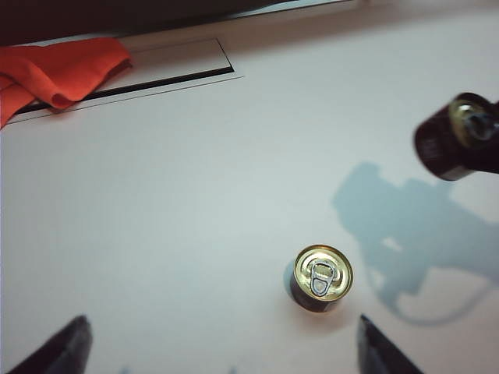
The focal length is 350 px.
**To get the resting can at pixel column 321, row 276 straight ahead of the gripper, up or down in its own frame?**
You'd move down.

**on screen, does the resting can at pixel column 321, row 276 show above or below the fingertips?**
The resting can at pixel column 321, row 276 appears above the fingertips in the shot.

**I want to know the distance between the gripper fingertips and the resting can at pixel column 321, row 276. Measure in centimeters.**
Estimated at 24.2 cm.

